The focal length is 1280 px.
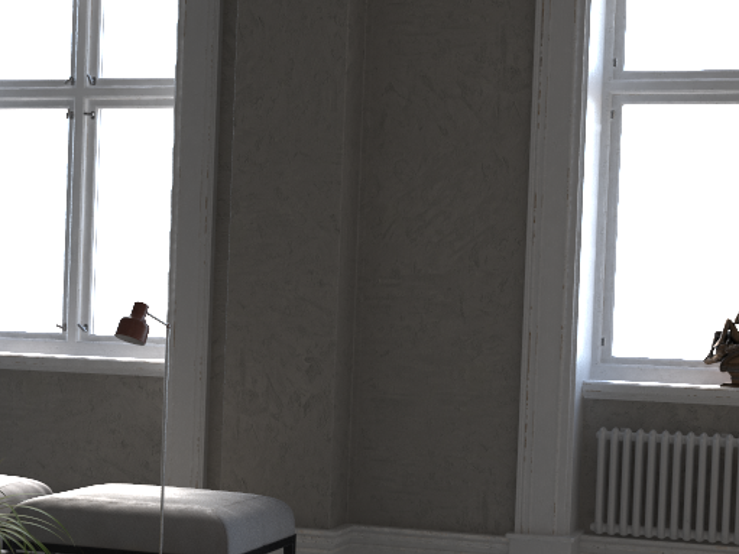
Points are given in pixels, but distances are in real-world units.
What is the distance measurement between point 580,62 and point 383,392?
150 cm

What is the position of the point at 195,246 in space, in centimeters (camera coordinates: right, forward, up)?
(-71, 539, 12)

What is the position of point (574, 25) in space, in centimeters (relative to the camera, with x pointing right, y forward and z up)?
(79, 492, 96)

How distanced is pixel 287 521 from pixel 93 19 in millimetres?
2724

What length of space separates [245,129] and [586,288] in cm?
149

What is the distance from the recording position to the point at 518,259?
4.97 metres

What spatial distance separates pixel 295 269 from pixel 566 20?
141 cm

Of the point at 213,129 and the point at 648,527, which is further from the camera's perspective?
the point at 213,129

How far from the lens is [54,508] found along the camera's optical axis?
434 centimetres

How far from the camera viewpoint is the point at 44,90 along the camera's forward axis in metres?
6.12

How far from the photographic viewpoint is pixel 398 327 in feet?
16.8

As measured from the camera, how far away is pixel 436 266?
508cm

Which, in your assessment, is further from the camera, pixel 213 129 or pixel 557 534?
pixel 213 129

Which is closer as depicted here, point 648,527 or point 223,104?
point 648,527

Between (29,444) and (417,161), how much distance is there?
2.24 m

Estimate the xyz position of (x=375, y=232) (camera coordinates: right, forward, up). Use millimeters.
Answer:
(26, 5169, 178)

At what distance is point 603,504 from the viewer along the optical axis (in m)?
4.99

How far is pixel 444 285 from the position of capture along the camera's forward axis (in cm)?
507

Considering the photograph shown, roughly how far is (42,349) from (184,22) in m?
1.69

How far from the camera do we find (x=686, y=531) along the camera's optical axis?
481cm

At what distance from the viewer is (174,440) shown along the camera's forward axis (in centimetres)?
537
